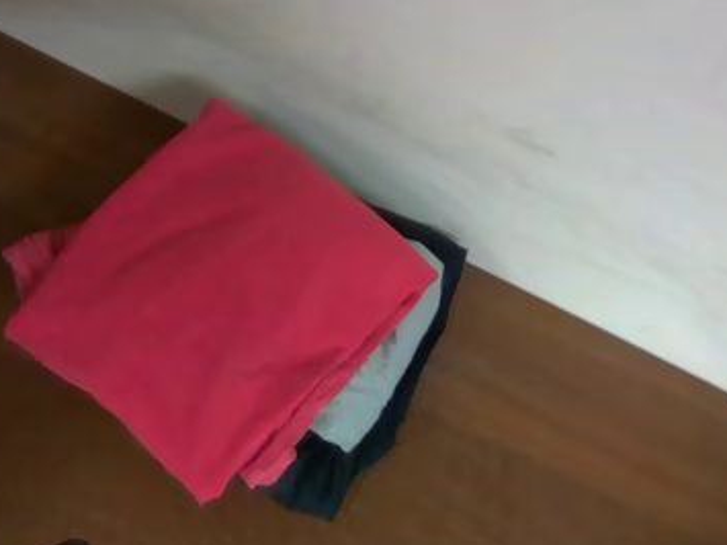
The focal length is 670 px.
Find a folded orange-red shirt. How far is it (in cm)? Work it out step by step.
Pixel: (226, 285)
Endpoints: (104, 407), (314, 163)
Size in the image = √((314 − 104)² + (407 − 163)²) = 322 px
Actual size ≈ 21.9 cm
Depth = focal length × actual size ÷ size in the image = 670 × 21.9 ÷ 322 = 45.6 cm
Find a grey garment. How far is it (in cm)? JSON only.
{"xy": [371, 396], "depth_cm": 48.0}
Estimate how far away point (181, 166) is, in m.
0.462
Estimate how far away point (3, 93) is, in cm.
57.5
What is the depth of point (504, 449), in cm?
57.1
